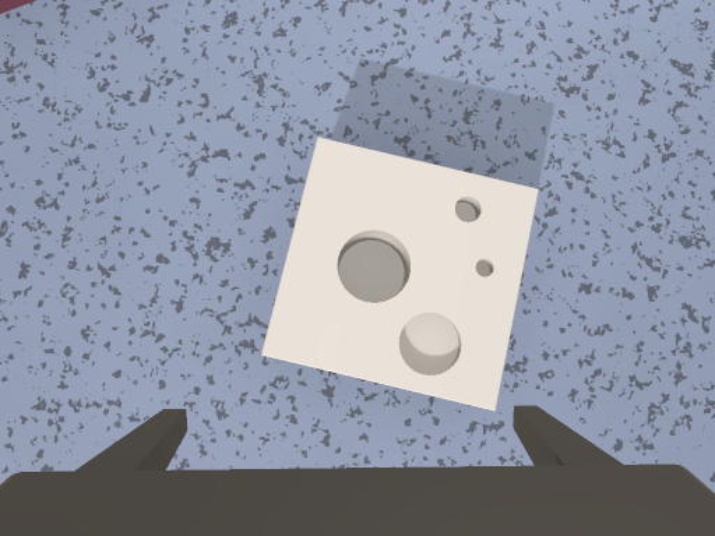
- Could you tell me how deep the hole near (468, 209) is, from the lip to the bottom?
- about 0.01 m
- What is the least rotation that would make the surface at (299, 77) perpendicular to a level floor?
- about 90 deg
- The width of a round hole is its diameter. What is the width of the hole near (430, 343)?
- about 0.03 m
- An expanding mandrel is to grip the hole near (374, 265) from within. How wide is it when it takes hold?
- about 0.03 m
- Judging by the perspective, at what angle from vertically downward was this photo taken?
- about 7 deg
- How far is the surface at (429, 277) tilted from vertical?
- about 90 deg
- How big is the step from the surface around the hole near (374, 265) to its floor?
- about 0.03 m
